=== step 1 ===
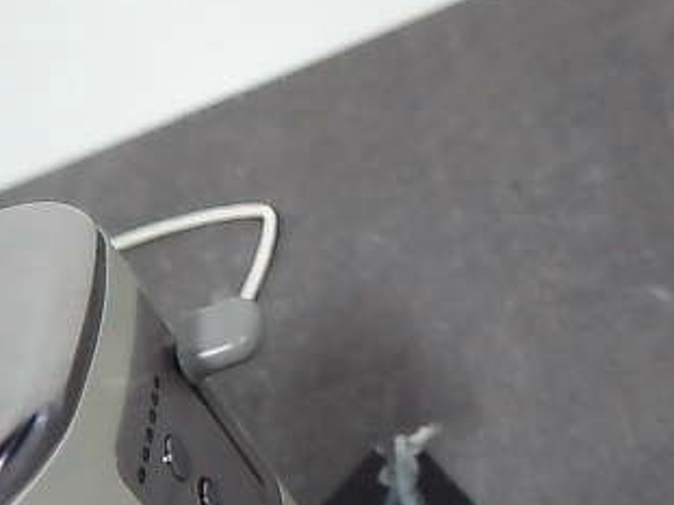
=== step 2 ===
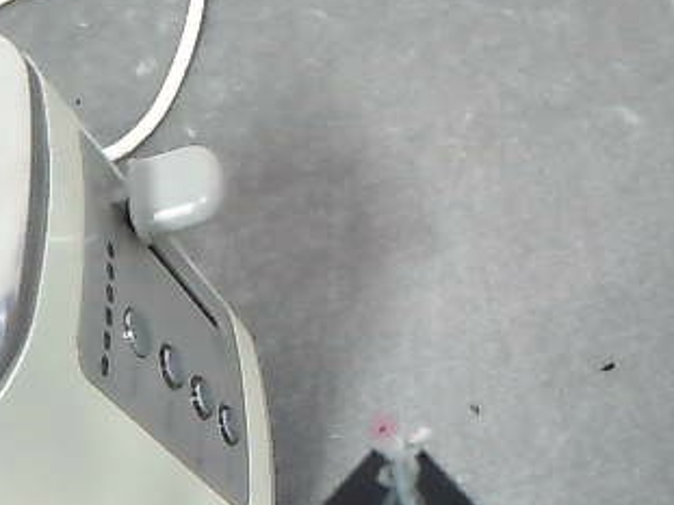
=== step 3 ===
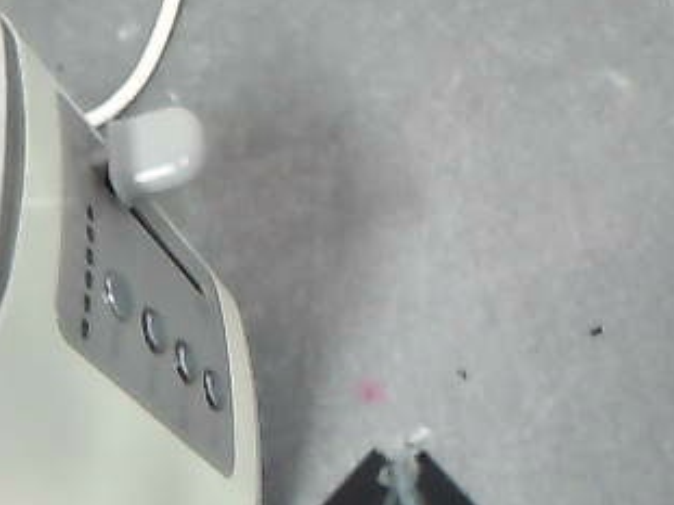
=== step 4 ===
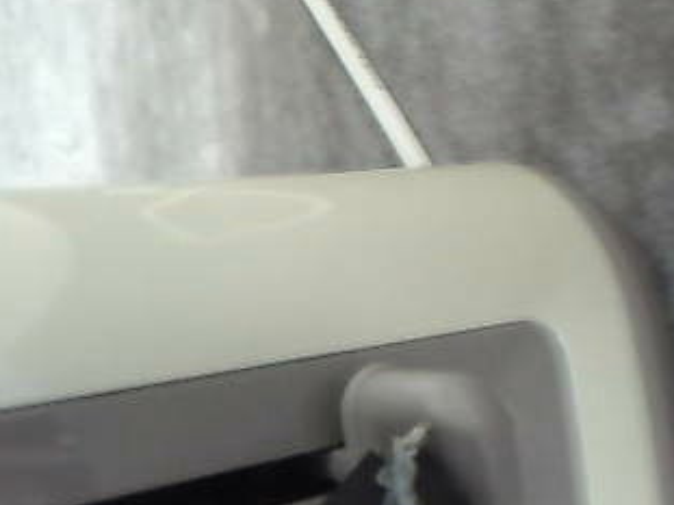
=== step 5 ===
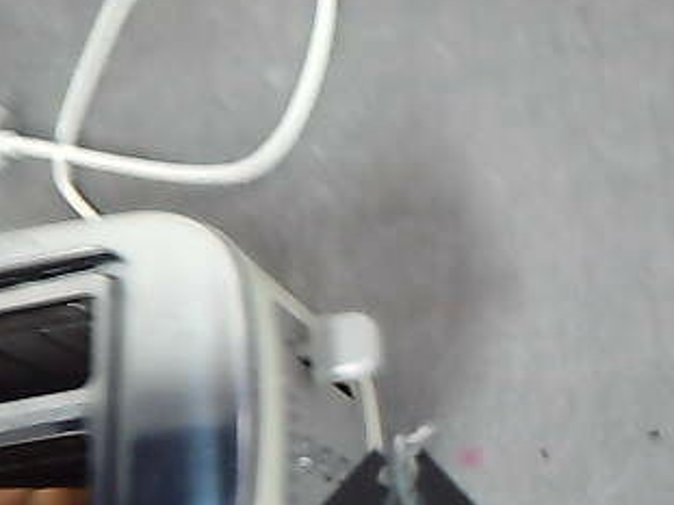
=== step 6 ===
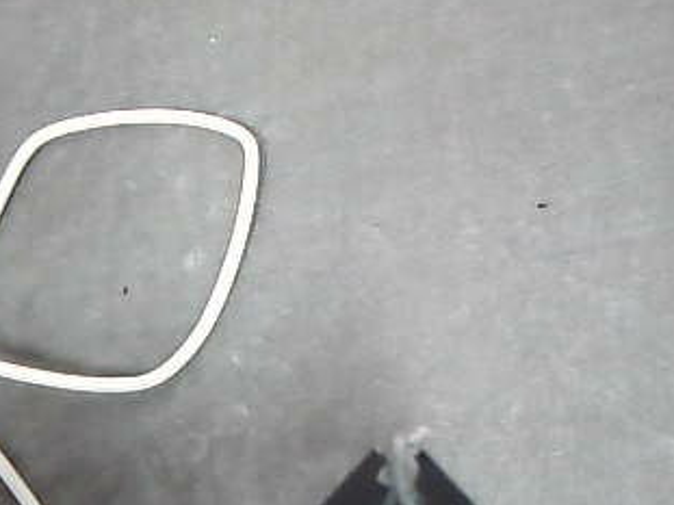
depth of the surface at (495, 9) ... 20.9 inches
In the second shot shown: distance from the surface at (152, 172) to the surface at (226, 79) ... 9.3 inches
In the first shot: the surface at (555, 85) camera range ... 24.4 inches
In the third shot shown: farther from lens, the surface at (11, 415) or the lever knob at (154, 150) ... the lever knob at (154, 150)
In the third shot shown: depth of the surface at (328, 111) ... 18.2 inches
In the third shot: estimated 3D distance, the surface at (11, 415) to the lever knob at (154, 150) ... 3.5 inches
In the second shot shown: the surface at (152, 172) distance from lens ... 11.6 inches
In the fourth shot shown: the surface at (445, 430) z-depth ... 5.9 inches
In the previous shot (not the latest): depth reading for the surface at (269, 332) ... 14.1 inches
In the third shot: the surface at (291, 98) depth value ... 18.7 inches
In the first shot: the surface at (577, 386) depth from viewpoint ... 16.5 inches
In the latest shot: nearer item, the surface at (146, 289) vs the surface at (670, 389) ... the surface at (670, 389)
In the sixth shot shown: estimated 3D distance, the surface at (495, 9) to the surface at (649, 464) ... 10.2 inches
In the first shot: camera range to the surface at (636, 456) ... 14.9 inches
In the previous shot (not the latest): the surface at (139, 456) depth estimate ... 13.1 inches
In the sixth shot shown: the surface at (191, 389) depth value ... 19.6 inches
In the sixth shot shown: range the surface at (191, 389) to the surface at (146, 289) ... 2.6 inches
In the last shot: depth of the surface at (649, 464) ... 16.1 inches
